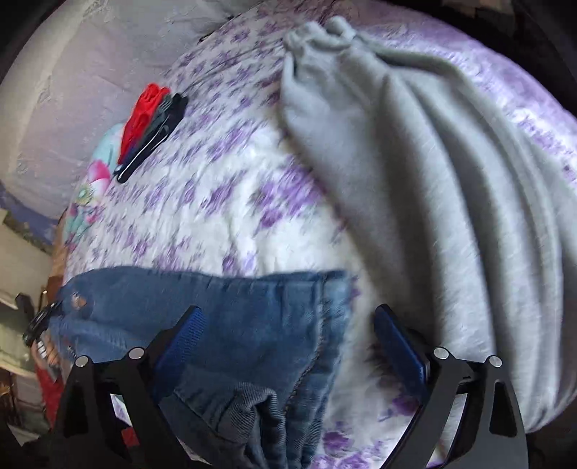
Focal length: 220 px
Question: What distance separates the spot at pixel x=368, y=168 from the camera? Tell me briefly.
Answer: About 12.7 centimeters from the camera.

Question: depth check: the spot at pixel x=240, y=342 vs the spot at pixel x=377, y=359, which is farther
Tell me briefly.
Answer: The more distant is the spot at pixel x=240, y=342.

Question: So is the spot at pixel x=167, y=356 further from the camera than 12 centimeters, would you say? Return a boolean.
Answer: false

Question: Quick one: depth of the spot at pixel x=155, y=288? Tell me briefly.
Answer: Maybe 18.9 centimeters.

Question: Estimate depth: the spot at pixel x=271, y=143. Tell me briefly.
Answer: Maybe 20.6 centimeters.

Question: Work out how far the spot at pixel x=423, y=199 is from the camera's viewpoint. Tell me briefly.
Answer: Approximately 9.1 centimeters.

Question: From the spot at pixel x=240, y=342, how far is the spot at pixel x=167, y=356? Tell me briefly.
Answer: Somewhere around 6.1 centimeters.

